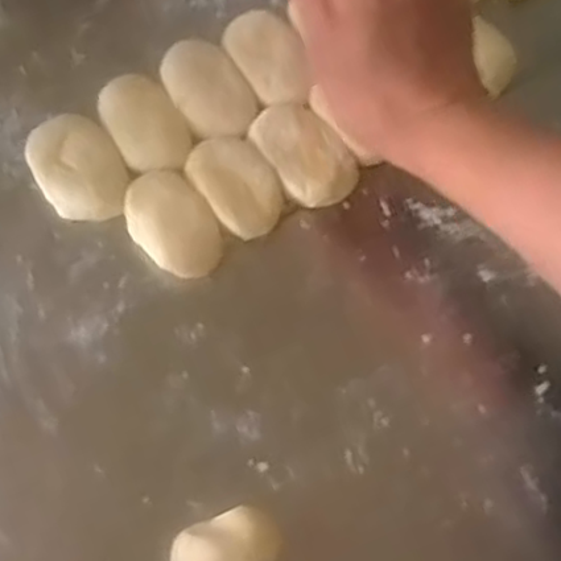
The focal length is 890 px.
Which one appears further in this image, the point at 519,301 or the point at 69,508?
the point at 519,301

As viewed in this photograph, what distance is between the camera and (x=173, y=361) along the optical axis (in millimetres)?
490

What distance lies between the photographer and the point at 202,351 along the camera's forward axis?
494 mm

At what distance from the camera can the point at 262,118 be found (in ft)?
1.737

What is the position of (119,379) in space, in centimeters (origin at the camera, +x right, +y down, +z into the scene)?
(-9.0, 5.5, 48.4)

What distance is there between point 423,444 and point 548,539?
0.079 meters

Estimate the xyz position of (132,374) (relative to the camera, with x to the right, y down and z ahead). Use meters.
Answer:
(-0.083, 0.052, 0.485)

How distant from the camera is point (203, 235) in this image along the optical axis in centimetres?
50.5

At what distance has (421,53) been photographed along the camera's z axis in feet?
1.411

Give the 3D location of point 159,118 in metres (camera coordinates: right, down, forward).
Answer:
(-0.072, -0.095, 0.518)

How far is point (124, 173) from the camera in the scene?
51.4 centimetres

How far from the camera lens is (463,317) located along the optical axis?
0.517 metres

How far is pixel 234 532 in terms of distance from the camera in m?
0.428

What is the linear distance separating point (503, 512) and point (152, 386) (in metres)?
0.199

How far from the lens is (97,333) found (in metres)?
0.490

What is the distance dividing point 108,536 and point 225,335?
0.414 ft

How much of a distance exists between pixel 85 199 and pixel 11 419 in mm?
131

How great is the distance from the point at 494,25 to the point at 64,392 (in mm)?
349

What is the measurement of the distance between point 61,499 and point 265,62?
28.1cm
